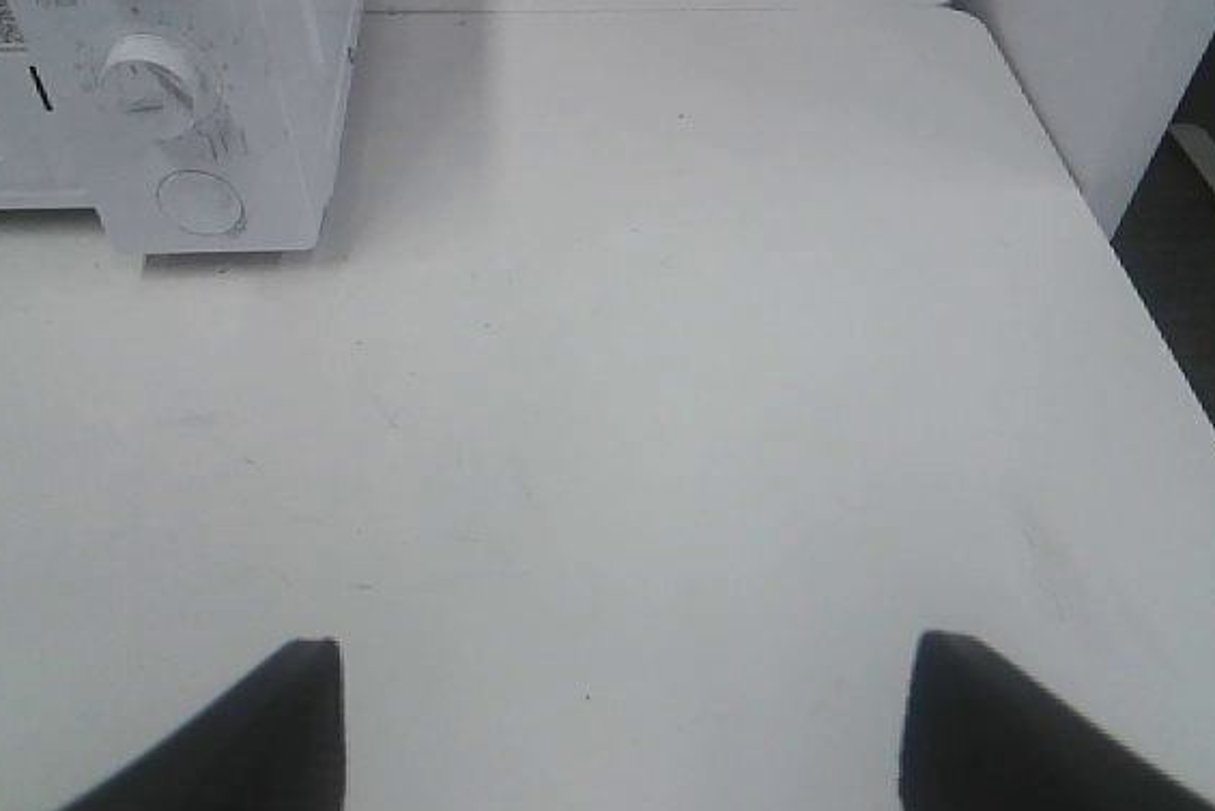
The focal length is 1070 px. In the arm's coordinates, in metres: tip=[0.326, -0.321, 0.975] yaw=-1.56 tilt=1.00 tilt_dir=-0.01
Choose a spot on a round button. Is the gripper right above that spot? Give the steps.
Round button: at (198, 201)
Spot straight below the gripper: below the picture
Offset right in the picture ≈ -0.174 m
Offset up in the picture ≈ 0.324 m
Picture right, in the arm's axes = (cos(yaw), sin(yaw)) = (cos(-1.56), sin(-1.56)) = (0.011, -1.000)
Picture up, in the arm's axes = (-sin(yaw), cos(yaw)) = (1.000, 0.011)
Move = offset right × picture right + offset up × picture up = -0.174 × (0.011, -1.000) + 0.324 × (1.000, 0.011) = (0.322, 0.178) m
Target = tip + move = (0.326, -0.321) + (0.322, 0.178) = (0.648, -0.143) m
Distance to move = √(0.322² + 0.178²) = 0.368 m
Lined up (within 0.02 m)? 0.368 ≥ 0.02, so no
